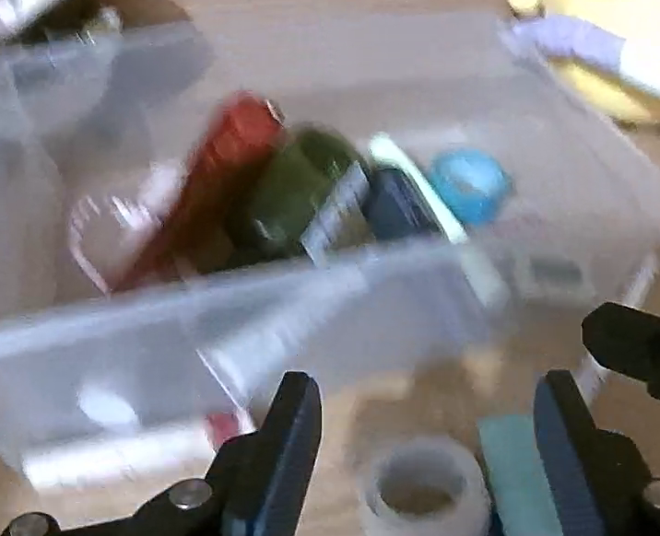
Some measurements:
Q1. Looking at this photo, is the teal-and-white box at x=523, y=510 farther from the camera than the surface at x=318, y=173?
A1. no

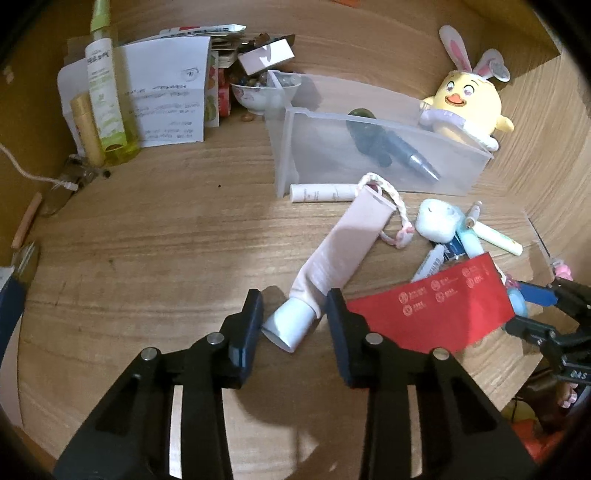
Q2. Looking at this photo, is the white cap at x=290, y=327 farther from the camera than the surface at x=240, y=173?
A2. no

